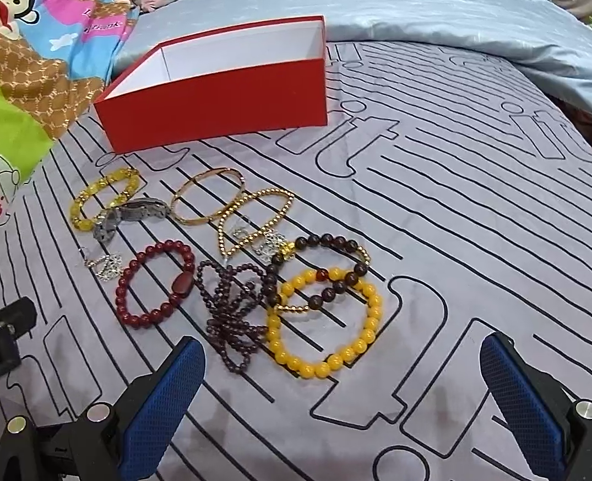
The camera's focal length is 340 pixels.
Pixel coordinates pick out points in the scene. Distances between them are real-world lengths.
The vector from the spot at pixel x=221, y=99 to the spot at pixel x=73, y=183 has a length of 18 cm.
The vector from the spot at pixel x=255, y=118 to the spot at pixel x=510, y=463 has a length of 31 cm.
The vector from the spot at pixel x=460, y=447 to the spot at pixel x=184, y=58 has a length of 51 cm.
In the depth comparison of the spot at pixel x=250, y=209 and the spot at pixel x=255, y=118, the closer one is the spot at pixel x=250, y=209.
